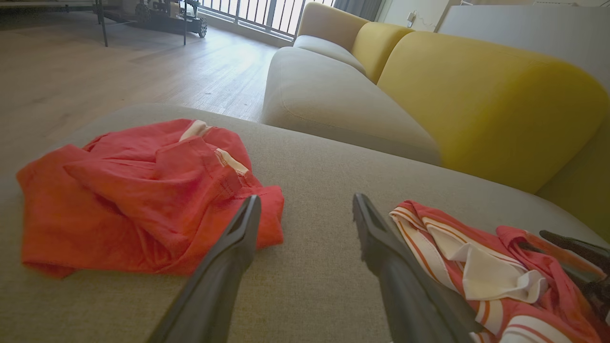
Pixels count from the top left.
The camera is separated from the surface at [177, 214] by 7.1 inches.
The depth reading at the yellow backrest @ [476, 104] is 28.1 inches.
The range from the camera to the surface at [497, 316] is 7.4 inches.
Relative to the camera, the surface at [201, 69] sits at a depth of 67.5 inches.
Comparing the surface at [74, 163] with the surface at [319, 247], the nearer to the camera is the surface at [74, 163].
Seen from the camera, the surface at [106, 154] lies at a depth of 7.7 inches.
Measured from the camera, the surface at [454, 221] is 11.3 inches away.
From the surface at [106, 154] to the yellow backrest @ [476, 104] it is 35.6 inches.
